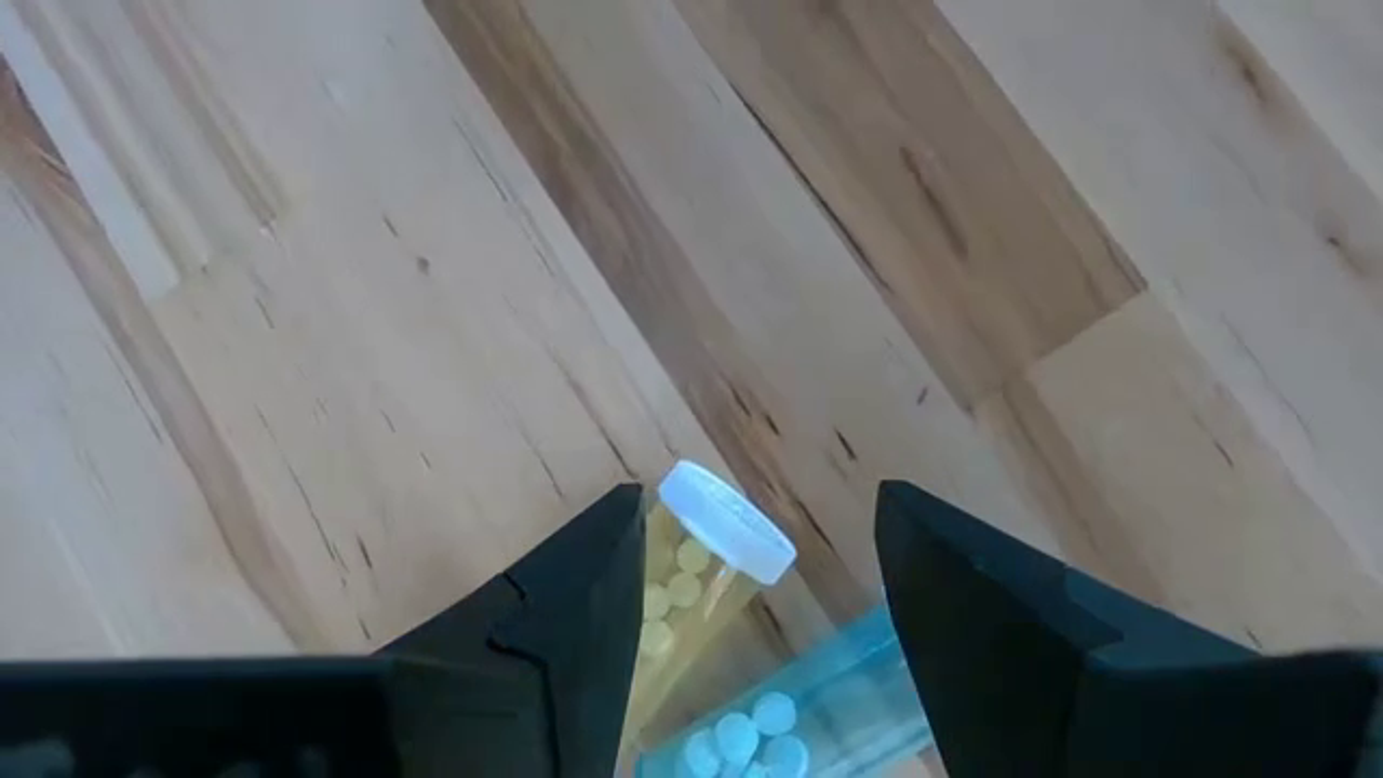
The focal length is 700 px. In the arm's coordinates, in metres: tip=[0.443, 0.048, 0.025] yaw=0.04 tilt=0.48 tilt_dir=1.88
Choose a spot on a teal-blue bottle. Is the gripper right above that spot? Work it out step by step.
Teal-blue bottle: pixel (789, 709)
Spot straight below the gripper: (780, 499)
Gap right in the picture ~ 0.001 m
Gap up in the picture ~ -0.039 m
Picture right, in the arm's axes = (cos(yaw), sin(yaw)) = (cos(0.04), sin(0.04)) = (0.999, 0.040)
Picture up, in the arm's axes = (-sin(yaw), cos(yaw)) = (-0.040, 0.999)
Move = gap right * picture right + gap up * picture up = 0.001 * (0.999, 0.040) + (-0.039) * (-0.040, 0.999) = (0.003, -0.039) m
Target = tip + move = (0.443, 0.048) + (0.003, -0.039) = (0.446, 0.009) m
Distance to move = sqrt(0.003**2 + (-0.039)**2) = 0.039 m
Lined up (within 0.02 m)? 0.039 >= 0.02, so no
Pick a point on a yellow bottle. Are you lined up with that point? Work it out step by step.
Yellow bottle: pixel (690, 573)
Spot straight below the gripper: (780, 499)
Gap right in the picture ~ -0.019 m
Gap up in the picture ~ -0.014 m
Picture right, in the arm's axes = (cos(yaw), sin(yaw)) = (cos(0.04), sin(0.04)) = (0.999, 0.040)
Picture up, in the arm's axes = (-sin(yaw), cos(yaw)) = (-0.040, 0.999)
Move = gap right * picture right + gap up * picture up = -0.019 * (0.999, 0.040) + (-0.014) * (-0.040, 0.999) = (-0.018, -0.015) m
Target = tip + move = (0.443, 0.048) + (-0.018, -0.015) = (0.425, 0.033) m
Distance to move = sqrt((-0.018)**2 + (-0.015)**2) = 0.023 m
Lined up (within 0.02 m)? 0.023 >= 0.02, so no
